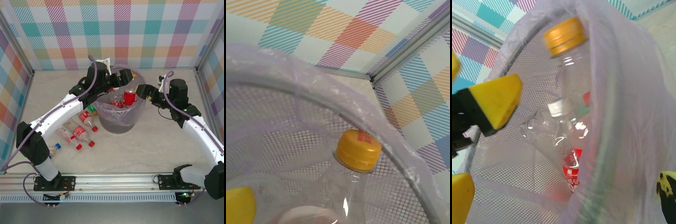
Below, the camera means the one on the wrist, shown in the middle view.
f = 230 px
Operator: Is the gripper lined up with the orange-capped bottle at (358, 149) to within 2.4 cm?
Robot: yes
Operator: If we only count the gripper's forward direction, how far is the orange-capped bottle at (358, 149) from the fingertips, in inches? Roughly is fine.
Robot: 2
